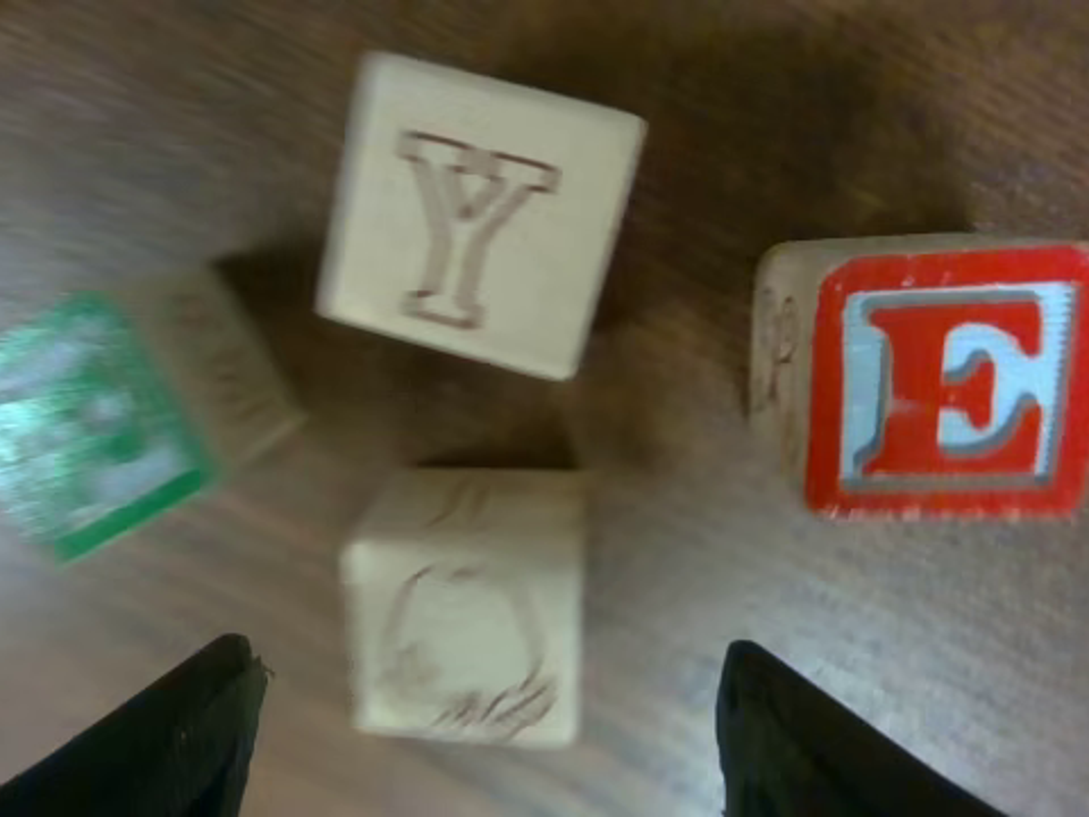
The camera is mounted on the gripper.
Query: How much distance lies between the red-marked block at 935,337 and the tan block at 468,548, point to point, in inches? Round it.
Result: 2 inches
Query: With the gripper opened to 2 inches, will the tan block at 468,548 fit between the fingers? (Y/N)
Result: Y
